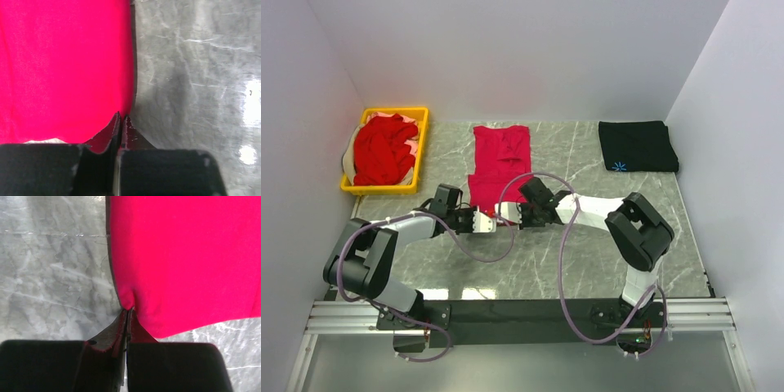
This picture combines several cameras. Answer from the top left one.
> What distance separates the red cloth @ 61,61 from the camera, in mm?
Somewhere near 162 mm.
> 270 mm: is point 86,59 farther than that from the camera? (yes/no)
no
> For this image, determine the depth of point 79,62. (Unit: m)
Close to 0.156 m.
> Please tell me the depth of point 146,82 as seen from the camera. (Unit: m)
Close to 0.141 m.
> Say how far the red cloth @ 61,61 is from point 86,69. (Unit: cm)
Approximately 3.0 cm.
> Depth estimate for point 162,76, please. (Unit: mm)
Close to 135 mm.
